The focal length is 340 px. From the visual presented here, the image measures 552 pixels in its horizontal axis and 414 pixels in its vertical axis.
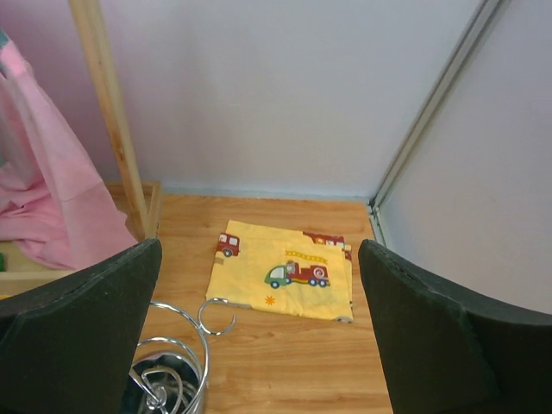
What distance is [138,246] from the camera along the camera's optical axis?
0.132 m

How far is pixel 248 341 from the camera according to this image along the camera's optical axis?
613 millimetres

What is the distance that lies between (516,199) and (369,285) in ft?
1.553

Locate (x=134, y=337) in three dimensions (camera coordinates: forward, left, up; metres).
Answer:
(0.122, 0.051, -0.049)

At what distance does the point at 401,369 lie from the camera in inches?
4.06

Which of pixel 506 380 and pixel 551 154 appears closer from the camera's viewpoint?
pixel 506 380

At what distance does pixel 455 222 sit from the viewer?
0.614m

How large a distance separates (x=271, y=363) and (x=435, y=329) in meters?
0.574

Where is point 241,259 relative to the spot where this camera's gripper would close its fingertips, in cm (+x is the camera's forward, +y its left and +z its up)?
(55.9, 6.0, -9.5)

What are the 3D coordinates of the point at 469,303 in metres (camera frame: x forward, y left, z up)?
(0.079, -0.047, -0.023)

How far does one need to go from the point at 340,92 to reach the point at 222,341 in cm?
52.4

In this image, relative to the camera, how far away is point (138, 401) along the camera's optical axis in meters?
0.514

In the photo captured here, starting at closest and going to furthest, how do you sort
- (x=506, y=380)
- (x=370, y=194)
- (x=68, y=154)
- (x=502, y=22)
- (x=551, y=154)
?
(x=506, y=380), (x=68, y=154), (x=551, y=154), (x=502, y=22), (x=370, y=194)

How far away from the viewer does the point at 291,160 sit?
0.795 metres

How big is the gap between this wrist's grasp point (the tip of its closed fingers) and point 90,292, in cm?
7.2

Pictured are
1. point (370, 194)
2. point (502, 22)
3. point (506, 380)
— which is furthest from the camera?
point (370, 194)

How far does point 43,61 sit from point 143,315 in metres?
0.633

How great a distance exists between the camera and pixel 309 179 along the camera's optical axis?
33.46 inches

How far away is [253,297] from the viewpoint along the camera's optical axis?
0.652 m

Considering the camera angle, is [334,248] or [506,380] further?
[334,248]

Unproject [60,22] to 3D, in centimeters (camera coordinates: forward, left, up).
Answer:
(52.6, 33.7, 28.8)

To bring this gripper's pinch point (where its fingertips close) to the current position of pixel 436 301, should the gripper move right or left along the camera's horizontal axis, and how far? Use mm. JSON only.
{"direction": "right", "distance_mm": 47}

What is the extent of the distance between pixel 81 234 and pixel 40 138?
0.429 ft

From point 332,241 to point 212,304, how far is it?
305 mm

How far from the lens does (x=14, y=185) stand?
27.04 inches

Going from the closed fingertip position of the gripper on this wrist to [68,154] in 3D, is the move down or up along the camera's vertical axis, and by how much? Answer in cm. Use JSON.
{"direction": "up", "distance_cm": 7.1}
